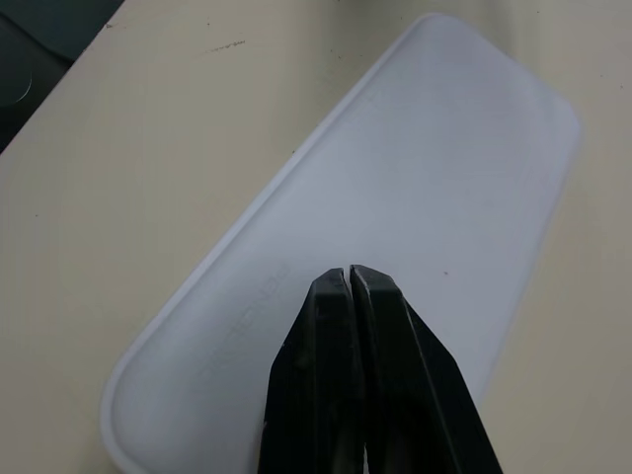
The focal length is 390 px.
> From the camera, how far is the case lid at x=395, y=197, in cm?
13.1
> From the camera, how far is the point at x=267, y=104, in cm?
13.9
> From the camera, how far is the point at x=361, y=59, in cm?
15.8
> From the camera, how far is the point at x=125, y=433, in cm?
9.0
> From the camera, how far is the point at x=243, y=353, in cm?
10.2
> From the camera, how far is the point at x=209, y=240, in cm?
11.2
